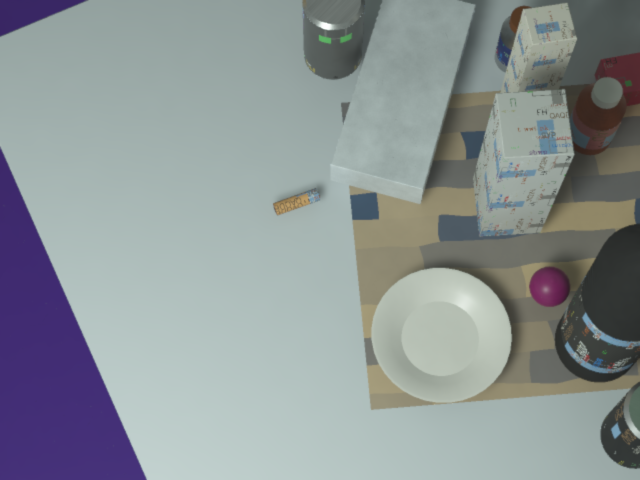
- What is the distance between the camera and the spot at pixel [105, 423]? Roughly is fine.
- 2.3 m
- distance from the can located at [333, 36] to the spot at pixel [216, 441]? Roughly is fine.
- 0.4 m
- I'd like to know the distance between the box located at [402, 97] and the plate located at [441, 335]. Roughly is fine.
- 0.3 m
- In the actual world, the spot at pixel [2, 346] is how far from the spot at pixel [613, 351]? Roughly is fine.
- 1.3 m
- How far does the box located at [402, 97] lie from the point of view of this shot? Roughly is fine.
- 1.4 m
